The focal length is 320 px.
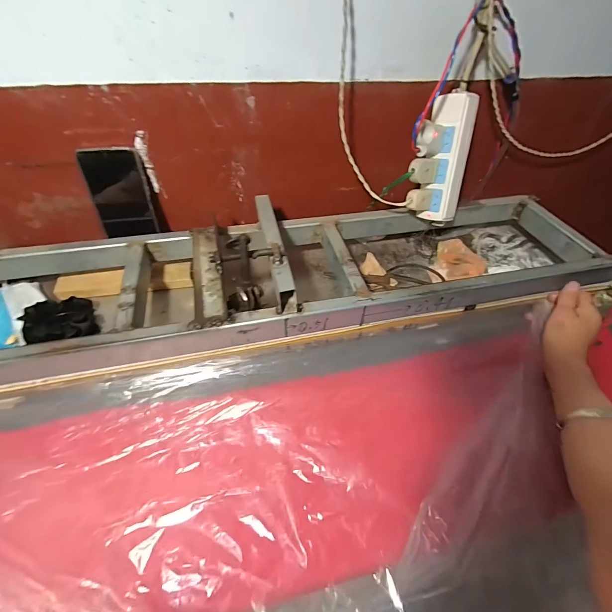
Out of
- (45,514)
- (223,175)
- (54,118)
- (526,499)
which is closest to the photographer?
(45,514)

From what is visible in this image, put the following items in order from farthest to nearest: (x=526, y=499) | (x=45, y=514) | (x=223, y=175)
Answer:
(x=223, y=175) > (x=526, y=499) > (x=45, y=514)

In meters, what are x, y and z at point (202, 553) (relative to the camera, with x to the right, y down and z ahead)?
(-0.090, 0.215, 0.280)

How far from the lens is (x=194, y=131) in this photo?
1.479ft

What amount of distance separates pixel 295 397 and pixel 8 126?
0.490 metres

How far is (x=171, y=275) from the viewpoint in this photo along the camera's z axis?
517 millimetres

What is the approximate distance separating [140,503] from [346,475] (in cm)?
20.0

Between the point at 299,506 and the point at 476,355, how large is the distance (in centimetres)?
30.4

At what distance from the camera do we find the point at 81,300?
0.448 meters

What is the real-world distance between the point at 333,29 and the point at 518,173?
3.219ft

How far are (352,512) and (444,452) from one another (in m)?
0.120

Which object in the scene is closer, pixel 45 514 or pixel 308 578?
pixel 308 578

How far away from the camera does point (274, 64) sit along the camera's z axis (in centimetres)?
41.3

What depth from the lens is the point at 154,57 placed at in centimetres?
37.9

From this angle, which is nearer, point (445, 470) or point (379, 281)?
point (445, 470)

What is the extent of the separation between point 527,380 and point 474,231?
1.128 ft

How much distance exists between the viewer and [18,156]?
431mm

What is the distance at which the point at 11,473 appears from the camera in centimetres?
33.2

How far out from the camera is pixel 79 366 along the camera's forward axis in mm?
353

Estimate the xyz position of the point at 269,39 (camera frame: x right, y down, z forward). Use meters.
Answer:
(-0.044, -0.325, 0.393)

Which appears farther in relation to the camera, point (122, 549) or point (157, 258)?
point (157, 258)

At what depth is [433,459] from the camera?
13.61 inches

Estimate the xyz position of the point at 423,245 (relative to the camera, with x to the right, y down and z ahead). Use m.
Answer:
(0.224, -0.117, 0.616)
